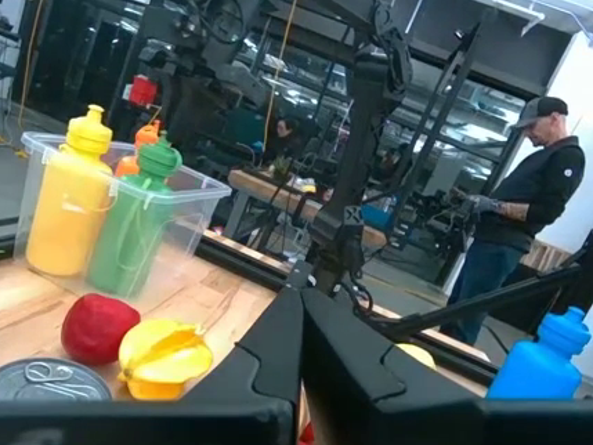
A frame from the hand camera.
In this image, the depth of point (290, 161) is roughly 97in.
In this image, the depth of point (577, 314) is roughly 21in.
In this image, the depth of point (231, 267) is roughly 31in.
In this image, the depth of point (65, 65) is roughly 179in.
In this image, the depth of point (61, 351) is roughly 15in.
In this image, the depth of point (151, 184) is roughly 20in.
